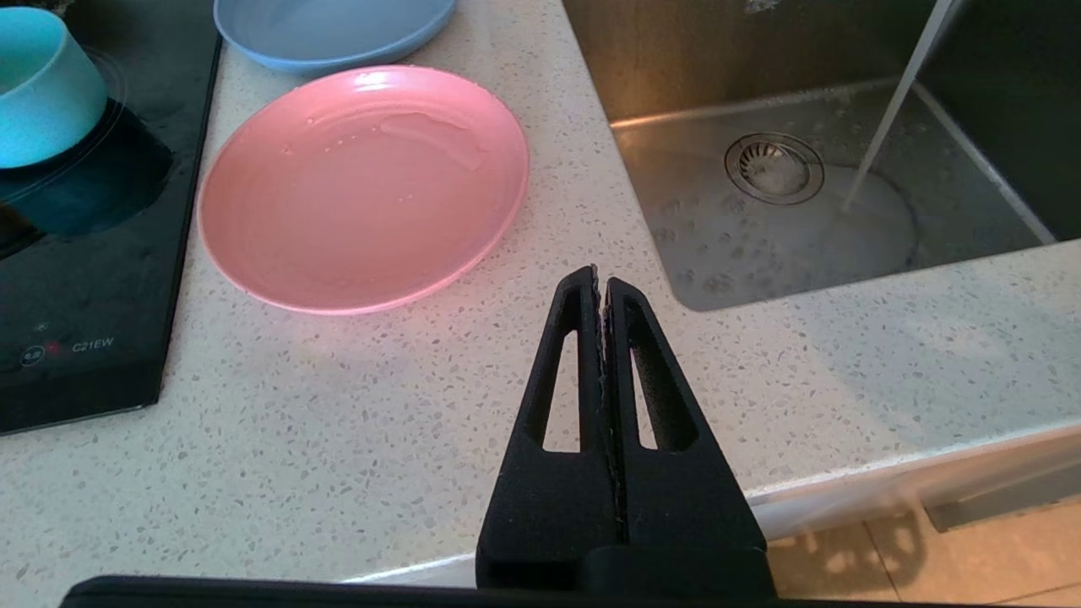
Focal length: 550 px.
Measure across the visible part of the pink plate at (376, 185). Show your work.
Actual size ≈ 20.0 cm
Endpoints: (205, 243), (524, 137)
Size in the image = √((524 - 205)² + (243 - 137)²) = 336 px
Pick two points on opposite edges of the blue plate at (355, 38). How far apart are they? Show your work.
Actual size ≈ 15.3 cm
Endpoints: (224, 38), (432, 38)
Size in the image = 432 - 224 = 208 px
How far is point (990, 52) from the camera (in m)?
0.62
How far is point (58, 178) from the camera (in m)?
0.37
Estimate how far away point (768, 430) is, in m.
0.26
